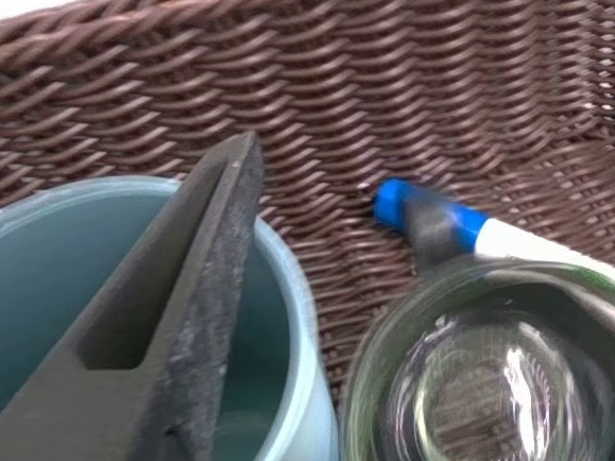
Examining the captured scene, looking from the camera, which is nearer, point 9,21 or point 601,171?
point 9,21

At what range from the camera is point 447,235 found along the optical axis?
22.6 cm

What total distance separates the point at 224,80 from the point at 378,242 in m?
0.081

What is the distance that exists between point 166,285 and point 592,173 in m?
0.193

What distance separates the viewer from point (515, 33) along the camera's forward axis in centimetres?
21.1

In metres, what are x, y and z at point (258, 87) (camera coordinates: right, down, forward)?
(-0.014, -0.043, 0.208)

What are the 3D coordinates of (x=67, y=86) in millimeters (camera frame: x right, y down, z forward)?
(-64, -39, 197)

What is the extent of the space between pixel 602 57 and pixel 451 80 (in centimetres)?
5.7

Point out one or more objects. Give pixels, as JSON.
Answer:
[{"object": "blue-capped marker", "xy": [532, 244]}]

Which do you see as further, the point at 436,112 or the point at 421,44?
the point at 436,112

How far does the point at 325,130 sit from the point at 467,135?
0.054 meters

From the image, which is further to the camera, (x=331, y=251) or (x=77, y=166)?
(x=331, y=251)

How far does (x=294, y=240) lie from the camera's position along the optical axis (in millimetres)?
254

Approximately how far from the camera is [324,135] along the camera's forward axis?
228 mm

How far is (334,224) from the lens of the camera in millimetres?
252

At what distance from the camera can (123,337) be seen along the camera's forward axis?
91 millimetres

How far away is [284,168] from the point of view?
0.235 metres

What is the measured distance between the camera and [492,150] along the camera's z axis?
248 mm
